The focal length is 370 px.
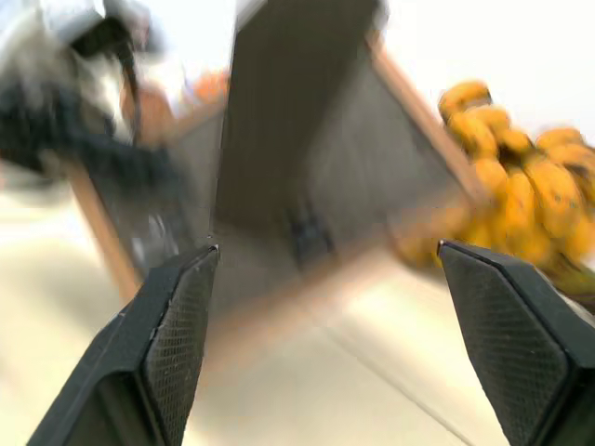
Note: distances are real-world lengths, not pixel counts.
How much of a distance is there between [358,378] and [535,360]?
0.845 feet

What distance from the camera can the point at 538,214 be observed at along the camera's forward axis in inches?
14.90

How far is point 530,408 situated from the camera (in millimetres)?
65

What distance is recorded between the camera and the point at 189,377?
0.076m

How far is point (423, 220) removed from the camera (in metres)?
0.204

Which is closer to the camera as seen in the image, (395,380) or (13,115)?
(13,115)

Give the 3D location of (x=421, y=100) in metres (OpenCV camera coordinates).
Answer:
(0.078, -0.075, 0.222)

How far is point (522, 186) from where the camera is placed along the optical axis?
1.232 feet

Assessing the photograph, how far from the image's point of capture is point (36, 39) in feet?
0.618

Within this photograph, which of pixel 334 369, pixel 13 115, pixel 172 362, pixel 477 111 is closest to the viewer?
pixel 172 362

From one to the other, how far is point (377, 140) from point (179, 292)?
6.74 inches

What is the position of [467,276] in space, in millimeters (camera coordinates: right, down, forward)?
(42, 13, 89)

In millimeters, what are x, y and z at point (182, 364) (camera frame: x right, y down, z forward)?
(-22, 28, 73)

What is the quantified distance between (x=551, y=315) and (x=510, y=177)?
37.5 centimetres

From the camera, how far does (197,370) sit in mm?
82

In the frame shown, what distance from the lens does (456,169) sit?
0.209 meters

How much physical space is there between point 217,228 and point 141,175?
0.052m

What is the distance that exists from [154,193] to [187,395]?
0.151m

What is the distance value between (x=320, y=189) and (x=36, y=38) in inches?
6.70

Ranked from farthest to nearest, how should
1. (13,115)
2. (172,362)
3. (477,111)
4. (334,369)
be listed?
(477,111) > (334,369) > (13,115) > (172,362)

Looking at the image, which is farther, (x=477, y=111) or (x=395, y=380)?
(x=477, y=111)

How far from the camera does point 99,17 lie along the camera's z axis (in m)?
0.203

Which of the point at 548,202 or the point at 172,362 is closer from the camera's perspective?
the point at 172,362
